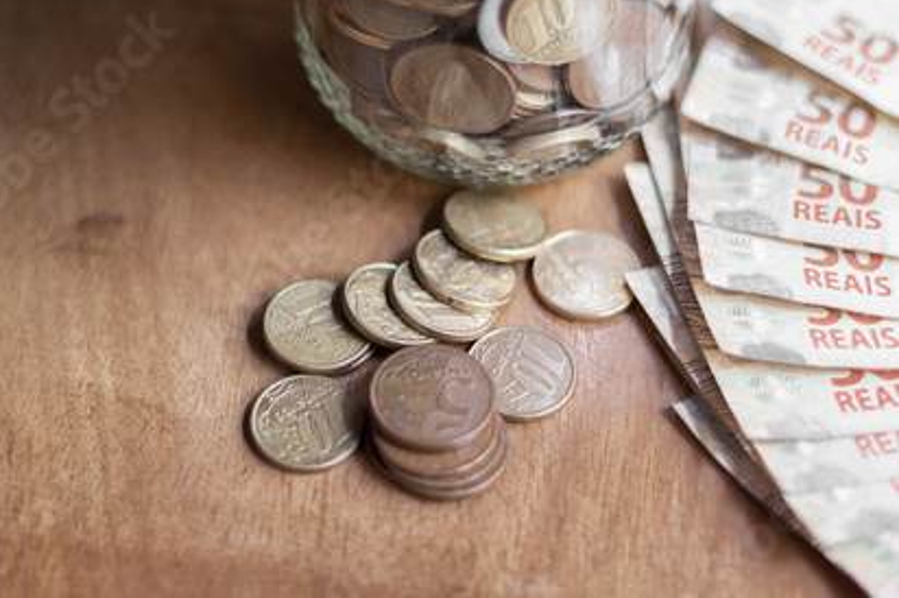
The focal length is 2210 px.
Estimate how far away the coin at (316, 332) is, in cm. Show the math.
Edges: (264, 343), (370, 343)
Real span: about 1.9 cm
Span in the image = 370 - 264 = 106 px
Distance from the camera = focal length * real span / span in the image = 2210 * 1.9 / 106 = 39.6 cm
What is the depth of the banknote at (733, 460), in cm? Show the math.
Edges: (679, 400), (807, 541)
Real span: about 3.3 cm
Span in the image = sqrt((807 - 679)^2 + (541 - 400)^2) = 190 px
Distance from the camera = focal length * real span / span in the image = 2210 * 3.3 / 190 = 38.4 cm
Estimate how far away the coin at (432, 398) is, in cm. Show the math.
Edges: (367, 398), (495, 398)
Real span: about 2.2 cm
Span in the image = 495 - 367 = 128 px
Distance from the camera = focal length * real span / span in the image = 2210 * 2.2 / 128 = 38.0 cm
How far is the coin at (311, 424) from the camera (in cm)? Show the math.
Edges: (246, 424), (361, 424)
Real span: about 2.0 cm
Span in the image = 361 - 246 = 115 px
Distance from the camera = focal length * real span / span in the image = 2210 * 2.0 / 115 = 38.4 cm
